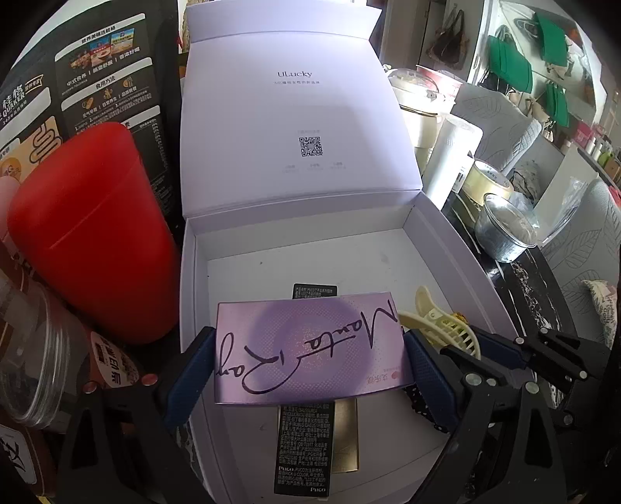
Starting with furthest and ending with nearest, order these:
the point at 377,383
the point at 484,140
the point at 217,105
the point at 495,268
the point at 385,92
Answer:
the point at 484,140 > the point at 495,268 > the point at 385,92 > the point at 217,105 > the point at 377,383

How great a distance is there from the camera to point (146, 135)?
14.8cm

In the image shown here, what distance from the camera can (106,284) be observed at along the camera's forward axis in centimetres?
9.7

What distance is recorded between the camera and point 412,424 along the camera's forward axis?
0.14 metres

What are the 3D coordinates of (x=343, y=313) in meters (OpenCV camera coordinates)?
(0.016, 0.023, 0.108)

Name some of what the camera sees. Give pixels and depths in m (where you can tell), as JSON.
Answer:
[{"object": "white gift box", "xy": [458, 248], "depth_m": 0.181}, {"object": "black Puco carton", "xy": [305, 446], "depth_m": 0.084}, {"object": "gold carton", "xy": [347, 438], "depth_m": 0.101}, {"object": "red container", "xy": [89, 233]}]

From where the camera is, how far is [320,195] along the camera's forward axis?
191 mm

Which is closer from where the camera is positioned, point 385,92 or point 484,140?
point 385,92

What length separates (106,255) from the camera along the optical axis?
9.1 cm

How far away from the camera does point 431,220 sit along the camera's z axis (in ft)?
0.68

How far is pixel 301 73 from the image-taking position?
18.3cm

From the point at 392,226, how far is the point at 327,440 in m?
0.22

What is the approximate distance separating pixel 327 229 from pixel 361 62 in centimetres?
20.5

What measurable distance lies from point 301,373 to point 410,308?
0.456 feet

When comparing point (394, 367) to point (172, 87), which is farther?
point (172, 87)

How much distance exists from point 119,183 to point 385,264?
221 mm

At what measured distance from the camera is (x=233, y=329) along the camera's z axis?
101 millimetres

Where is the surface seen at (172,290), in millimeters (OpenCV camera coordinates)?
(-100, 21, 153)
